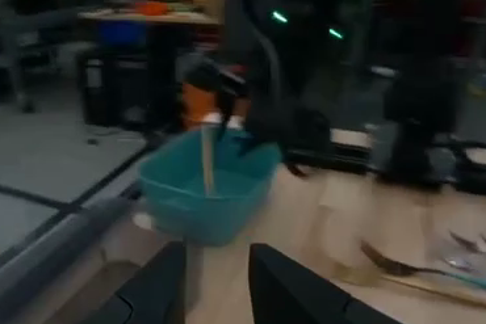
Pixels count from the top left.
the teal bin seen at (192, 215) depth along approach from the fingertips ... 364 millimeters
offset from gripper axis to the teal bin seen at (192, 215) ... 3 millimeters left / 140 millimeters down
